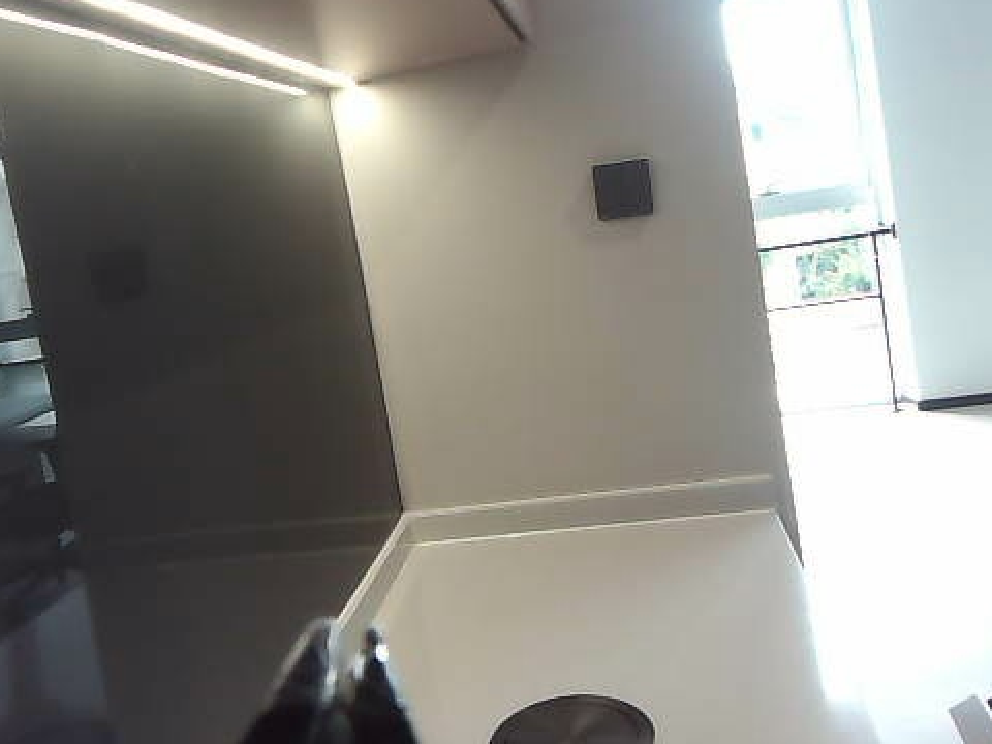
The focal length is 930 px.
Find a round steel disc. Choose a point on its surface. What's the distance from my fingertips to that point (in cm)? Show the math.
Where the fingertips would meet: pixel (347, 663), depth ~ 9.5 cm
Round steel disc: pixel (571, 736), depth ~ 96.2 cm
Ahead = object depth - fingertip depth = 96.2 - 9.5 = 86.7 cm
Right of the fingertips ~ 14.4 cm
Down from the fingertips ~ 42.0 cm
Distance = sqrt(ahead**2 + right**2 + down**2) = sqrt(86.7**2 + 14.4**2 + 42.0**2) = 97.4 cm
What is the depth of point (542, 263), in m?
1.488
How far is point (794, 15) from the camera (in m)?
4.146
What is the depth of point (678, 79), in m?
1.409
